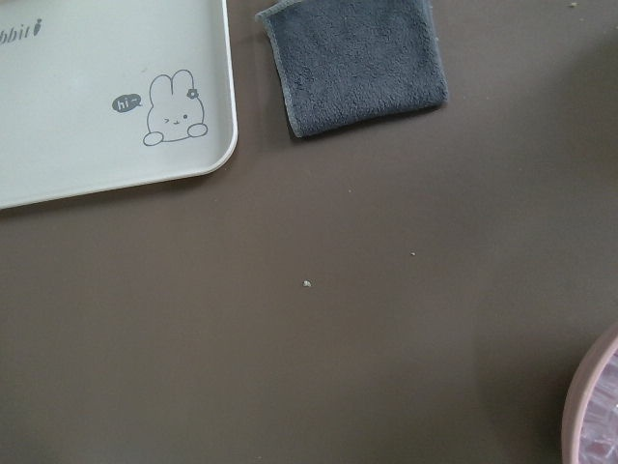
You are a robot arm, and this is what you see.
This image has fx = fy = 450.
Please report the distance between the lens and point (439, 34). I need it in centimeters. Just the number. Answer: 35
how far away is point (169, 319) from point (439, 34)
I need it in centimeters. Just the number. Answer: 31
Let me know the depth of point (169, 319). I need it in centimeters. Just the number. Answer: 37
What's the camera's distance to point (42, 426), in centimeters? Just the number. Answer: 38
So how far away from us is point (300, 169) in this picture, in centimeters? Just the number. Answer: 36
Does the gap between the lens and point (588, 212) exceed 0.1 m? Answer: Yep.
